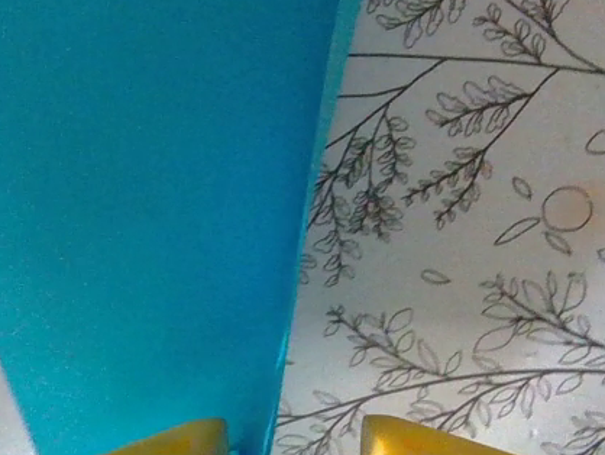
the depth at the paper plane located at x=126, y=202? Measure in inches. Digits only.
4.3
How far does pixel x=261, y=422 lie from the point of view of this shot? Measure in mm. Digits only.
122
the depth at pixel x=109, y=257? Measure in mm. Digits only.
113
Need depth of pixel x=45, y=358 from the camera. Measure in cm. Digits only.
11.9
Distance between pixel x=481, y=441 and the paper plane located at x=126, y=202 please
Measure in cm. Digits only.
8.9
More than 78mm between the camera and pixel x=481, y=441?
Yes
